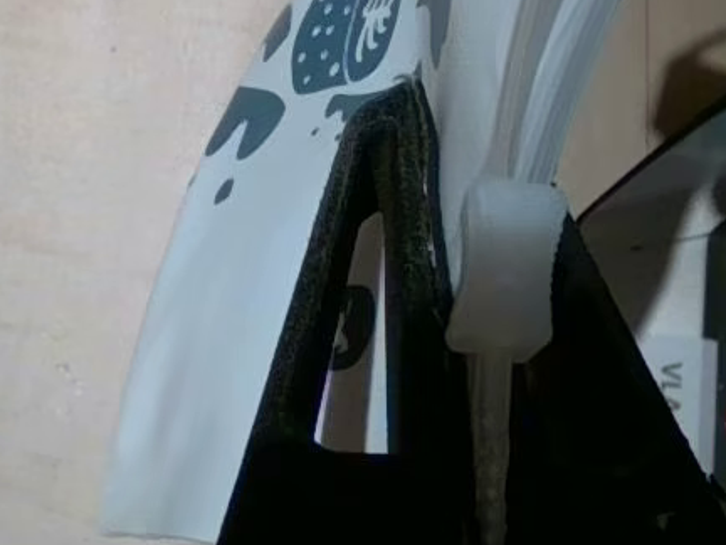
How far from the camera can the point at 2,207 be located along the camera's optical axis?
24.4cm

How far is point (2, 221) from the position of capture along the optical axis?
244 mm

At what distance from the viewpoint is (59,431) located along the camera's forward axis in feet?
0.766

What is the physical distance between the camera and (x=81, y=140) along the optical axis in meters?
0.246

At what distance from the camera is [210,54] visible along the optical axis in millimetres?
248

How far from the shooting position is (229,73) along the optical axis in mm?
247

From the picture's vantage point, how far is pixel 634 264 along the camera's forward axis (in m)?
0.740

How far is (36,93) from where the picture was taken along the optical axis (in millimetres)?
249

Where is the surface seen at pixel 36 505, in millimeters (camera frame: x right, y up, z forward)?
(-68, -48, 231)

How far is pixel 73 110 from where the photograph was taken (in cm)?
24.8
